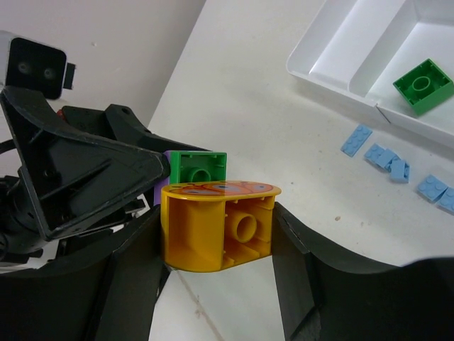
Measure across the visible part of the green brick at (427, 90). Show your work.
Actual span ≈ 3.7 cm
Edge pixels: (413, 69), (438, 105)
Apparent span = sqrt((438 - 413)^2 + (105 - 69)^2) = 44 px
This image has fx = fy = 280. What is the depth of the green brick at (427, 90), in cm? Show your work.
Depth = focal length * actual span / apparent span = 280 * 3.7 / 44 = 23.5 cm
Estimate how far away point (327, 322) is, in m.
0.064
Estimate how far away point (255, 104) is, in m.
0.418
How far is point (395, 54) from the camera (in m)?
0.277
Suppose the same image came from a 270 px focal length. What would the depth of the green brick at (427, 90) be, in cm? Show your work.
Depth = focal length * actual span / apparent span = 270 * 3.7 / 44 = 22.7 cm
